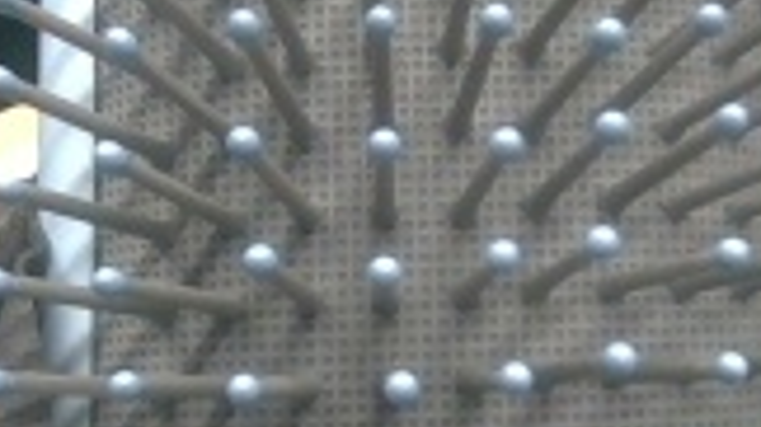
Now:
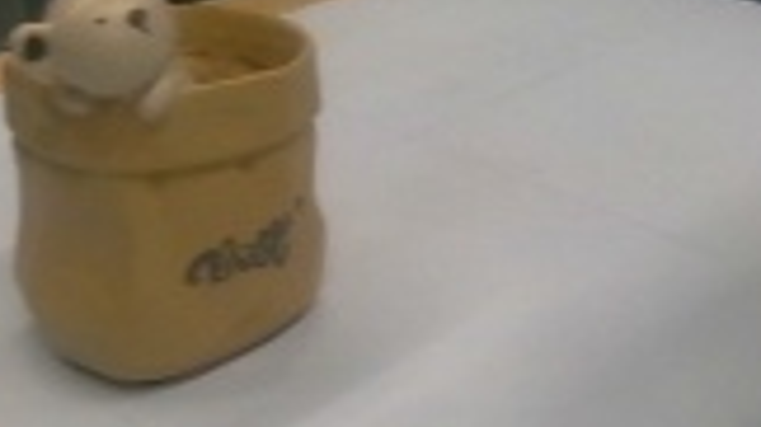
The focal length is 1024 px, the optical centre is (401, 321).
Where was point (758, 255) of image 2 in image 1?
hidden
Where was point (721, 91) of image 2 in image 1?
hidden
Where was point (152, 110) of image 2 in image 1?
out of view
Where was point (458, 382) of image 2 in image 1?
out of view
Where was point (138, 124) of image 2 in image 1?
out of view
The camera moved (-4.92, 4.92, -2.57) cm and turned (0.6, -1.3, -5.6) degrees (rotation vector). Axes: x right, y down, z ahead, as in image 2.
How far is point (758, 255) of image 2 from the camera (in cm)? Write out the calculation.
Match in image 1: hidden, so can't triangulate
Depth by eye ≈ 33.4 cm
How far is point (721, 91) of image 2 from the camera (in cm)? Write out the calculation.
Match in image 1: hidden, so can't triangulate
Depth by eye ≈ 45.9 cm
